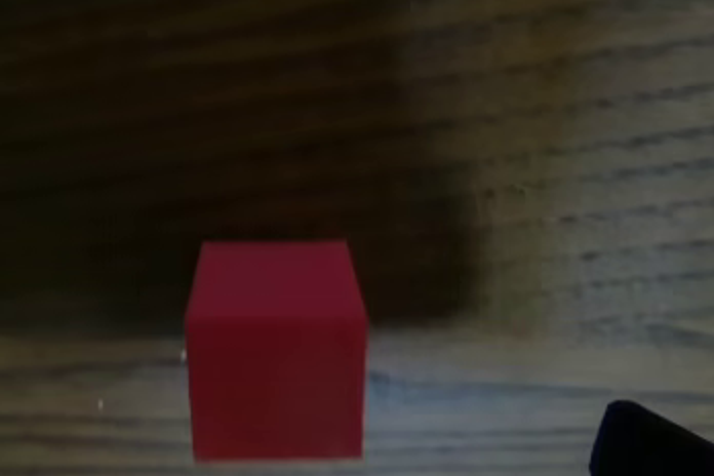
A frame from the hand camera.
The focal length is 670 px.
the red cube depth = 9.6 cm
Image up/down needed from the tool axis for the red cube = Up
